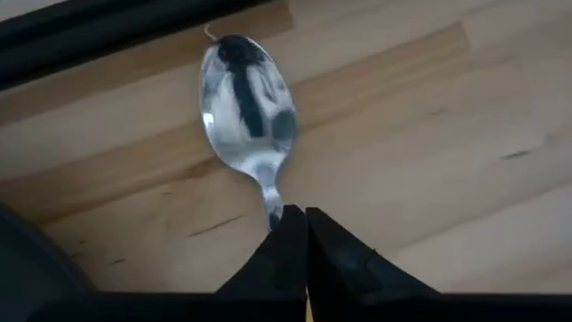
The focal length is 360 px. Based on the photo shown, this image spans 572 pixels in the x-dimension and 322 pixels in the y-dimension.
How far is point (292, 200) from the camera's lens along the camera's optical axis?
5.91 inches

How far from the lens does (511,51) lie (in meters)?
0.156

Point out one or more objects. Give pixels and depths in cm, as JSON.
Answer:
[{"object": "spoon", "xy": [248, 107], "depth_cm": 14.2}]

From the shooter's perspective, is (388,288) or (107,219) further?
(107,219)

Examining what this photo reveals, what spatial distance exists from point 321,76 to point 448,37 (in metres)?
0.058

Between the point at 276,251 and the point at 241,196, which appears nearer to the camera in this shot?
the point at 276,251

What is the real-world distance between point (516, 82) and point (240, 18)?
121mm

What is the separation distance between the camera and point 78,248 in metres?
0.145

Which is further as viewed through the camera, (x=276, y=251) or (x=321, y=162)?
(x=321, y=162)

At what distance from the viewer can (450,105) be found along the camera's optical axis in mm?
154

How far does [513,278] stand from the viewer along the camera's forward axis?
154 millimetres

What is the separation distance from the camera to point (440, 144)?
6.05 inches

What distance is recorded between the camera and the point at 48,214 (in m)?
0.145

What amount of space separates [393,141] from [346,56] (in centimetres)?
4.1

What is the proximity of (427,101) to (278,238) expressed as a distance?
10.5 centimetres

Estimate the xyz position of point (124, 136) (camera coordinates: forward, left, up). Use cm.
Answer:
(14.7, 6.7, 1.0)

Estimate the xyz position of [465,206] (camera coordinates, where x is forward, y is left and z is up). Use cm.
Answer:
(15.4, -7.6, -1.9)

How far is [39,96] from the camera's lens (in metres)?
0.145
